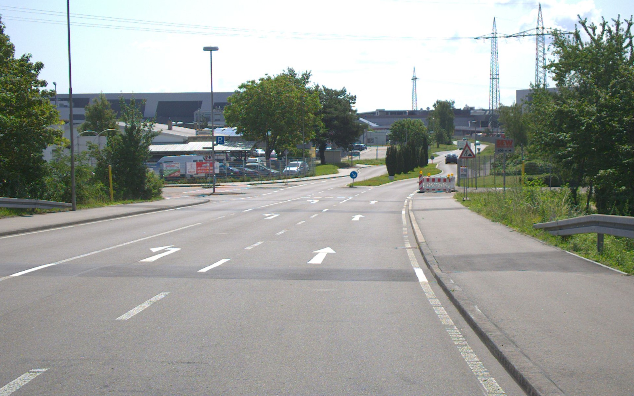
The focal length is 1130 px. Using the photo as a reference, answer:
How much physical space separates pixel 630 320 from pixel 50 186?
114ft

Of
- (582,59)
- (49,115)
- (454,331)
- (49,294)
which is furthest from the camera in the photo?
(49,115)

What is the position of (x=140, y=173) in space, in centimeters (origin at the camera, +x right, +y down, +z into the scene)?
(-875, -105, 5666)

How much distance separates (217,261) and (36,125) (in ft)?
75.9

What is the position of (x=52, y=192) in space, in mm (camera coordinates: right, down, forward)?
(-9998, -52, 43030)

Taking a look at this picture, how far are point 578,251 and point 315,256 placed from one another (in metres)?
4.81

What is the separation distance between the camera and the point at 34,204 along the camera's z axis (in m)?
38.4

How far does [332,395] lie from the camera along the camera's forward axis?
7941mm

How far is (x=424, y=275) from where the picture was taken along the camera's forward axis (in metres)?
17.4

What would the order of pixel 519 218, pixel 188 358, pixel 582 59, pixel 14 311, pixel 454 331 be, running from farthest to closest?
pixel 582 59 > pixel 519 218 > pixel 14 311 > pixel 454 331 > pixel 188 358

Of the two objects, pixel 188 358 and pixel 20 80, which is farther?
pixel 20 80

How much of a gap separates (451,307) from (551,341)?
3.47 metres

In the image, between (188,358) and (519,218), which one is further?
(519,218)

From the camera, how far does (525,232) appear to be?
88.7 feet

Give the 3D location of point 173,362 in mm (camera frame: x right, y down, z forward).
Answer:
(-1152, 1362, 9219)

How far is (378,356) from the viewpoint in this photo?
9562mm

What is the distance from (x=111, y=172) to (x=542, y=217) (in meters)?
31.8

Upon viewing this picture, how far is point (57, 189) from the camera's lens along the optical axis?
4361cm

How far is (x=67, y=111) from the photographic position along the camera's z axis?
4146cm

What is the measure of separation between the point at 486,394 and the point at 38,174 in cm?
3736

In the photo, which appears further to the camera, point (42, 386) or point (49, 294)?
point (49, 294)

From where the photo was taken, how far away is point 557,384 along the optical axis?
7.77 metres

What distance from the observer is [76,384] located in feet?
26.8
